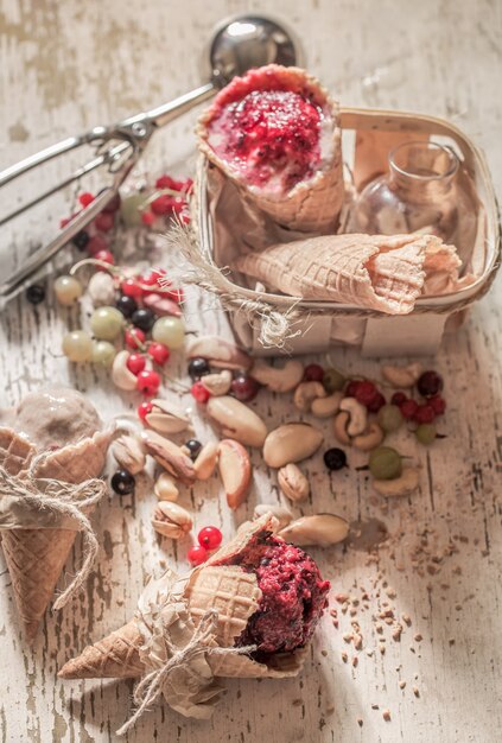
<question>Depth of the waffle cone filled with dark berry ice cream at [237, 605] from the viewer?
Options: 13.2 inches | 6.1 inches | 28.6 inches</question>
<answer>28.6 inches</answer>
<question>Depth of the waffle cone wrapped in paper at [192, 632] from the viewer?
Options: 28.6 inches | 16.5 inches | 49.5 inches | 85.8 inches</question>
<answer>28.6 inches</answer>
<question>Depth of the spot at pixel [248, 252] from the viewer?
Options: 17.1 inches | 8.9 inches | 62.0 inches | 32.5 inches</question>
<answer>32.5 inches</answer>
